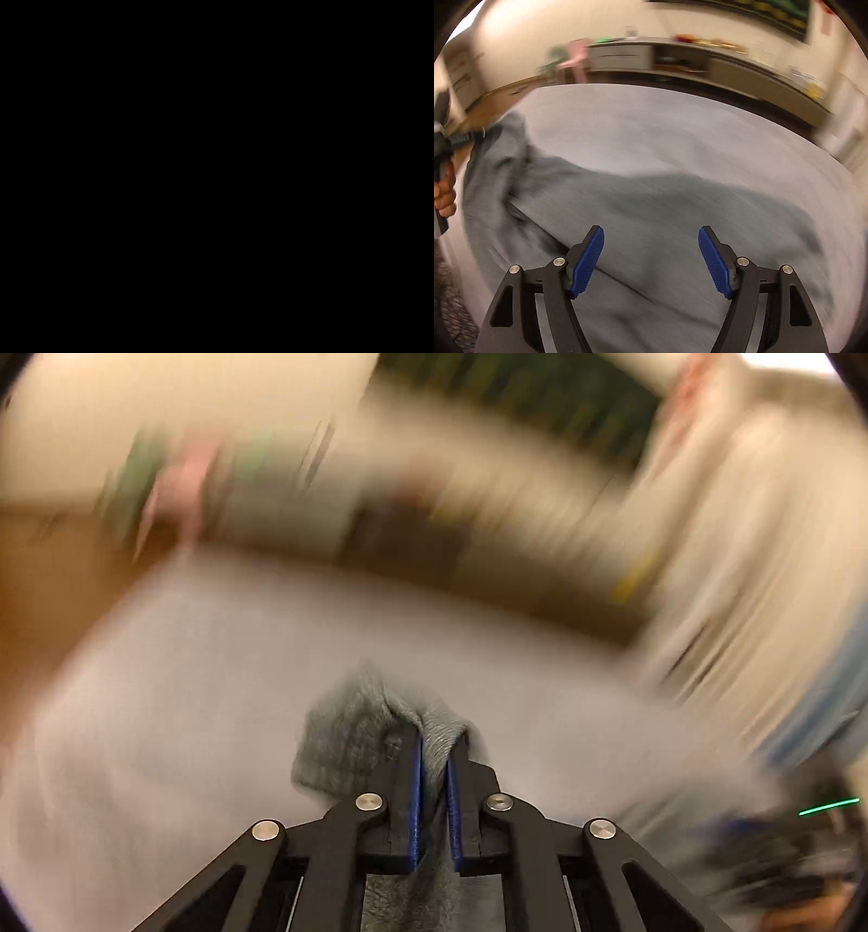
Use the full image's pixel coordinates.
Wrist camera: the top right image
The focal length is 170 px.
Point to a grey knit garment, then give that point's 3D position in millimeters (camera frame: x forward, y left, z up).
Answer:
(651, 206), at (199, -2, -26)

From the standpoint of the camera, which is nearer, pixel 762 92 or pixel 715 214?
pixel 715 214

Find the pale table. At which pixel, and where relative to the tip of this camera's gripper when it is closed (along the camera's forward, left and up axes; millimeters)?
(677,122), offset (161, -51, 149)

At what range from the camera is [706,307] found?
131 mm

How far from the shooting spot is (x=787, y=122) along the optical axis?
43.31 inches

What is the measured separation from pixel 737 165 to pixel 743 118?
156 millimetres

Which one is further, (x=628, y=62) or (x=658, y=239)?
(x=628, y=62)

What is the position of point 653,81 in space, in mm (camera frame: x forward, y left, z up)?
(1393, -30, 969)

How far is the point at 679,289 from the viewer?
0.476ft

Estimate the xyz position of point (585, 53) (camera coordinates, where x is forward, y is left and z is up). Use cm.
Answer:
(138.3, 72.6, 148.3)

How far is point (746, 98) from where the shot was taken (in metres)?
1.184

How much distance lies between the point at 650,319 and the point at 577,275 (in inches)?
4.66

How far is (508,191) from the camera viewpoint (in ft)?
0.657

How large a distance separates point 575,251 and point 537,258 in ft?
0.456

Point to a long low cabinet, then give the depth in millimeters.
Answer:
(677, 59), 1176 millimeters

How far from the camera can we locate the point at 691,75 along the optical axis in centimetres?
115.4

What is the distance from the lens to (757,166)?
233mm

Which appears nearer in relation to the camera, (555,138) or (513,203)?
(513,203)

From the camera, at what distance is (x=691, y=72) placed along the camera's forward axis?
1135mm

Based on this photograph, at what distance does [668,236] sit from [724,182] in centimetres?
10.9
